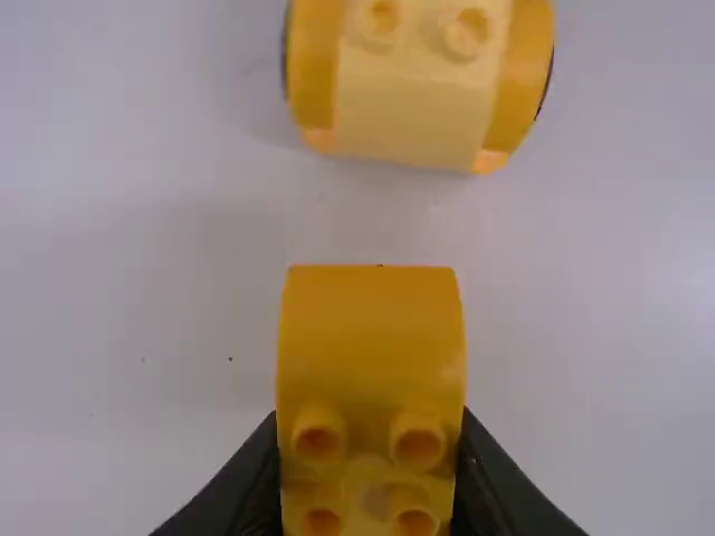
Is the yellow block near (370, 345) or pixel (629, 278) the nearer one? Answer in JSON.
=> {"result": "yellow block near (370, 345)"}
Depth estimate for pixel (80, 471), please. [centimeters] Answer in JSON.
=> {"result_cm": 14.8}
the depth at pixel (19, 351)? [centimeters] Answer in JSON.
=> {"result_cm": 14.0}
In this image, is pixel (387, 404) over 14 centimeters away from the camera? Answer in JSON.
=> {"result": false}
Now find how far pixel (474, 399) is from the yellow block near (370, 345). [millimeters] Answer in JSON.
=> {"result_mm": 81}
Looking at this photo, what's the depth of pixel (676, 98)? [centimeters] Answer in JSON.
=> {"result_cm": 12.1}
